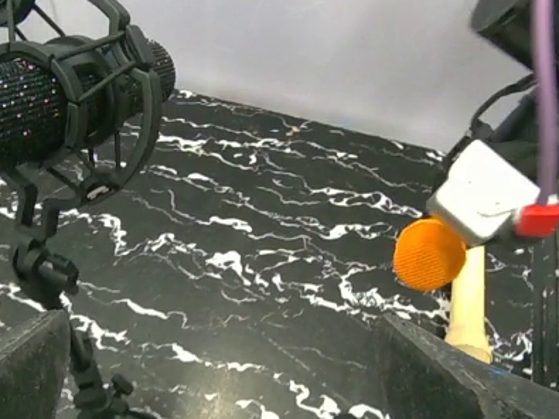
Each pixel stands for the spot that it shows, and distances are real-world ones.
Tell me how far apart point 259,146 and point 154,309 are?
277 mm

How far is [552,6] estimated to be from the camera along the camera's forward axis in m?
0.342

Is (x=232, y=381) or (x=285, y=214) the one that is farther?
(x=285, y=214)

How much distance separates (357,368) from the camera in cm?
57.6

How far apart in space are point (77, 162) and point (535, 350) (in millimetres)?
551

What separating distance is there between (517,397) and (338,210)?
0.616 metres

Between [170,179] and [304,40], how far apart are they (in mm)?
250

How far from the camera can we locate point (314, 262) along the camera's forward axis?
2.141 ft

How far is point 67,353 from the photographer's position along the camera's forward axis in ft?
0.478

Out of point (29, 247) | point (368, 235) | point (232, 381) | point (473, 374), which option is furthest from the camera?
point (368, 235)

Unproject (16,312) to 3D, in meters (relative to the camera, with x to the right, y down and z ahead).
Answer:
(-0.285, 0.110, 0.570)

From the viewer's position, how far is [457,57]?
712mm

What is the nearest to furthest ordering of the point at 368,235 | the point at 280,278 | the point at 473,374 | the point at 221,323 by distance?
the point at 473,374, the point at 221,323, the point at 280,278, the point at 368,235

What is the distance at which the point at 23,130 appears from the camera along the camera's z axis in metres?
0.204

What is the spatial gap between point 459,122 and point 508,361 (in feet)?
1.085

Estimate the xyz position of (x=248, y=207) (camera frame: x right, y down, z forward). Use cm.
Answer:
(-3.9, -0.2, 69.1)

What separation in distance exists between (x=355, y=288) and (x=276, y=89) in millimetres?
326

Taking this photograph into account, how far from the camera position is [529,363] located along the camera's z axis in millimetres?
604

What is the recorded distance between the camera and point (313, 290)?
0.629 metres

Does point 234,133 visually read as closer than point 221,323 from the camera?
No

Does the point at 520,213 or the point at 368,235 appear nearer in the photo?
the point at 520,213

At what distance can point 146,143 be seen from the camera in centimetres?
23.5

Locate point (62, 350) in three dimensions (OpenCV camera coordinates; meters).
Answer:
(-0.057, 0.037, 0.139)
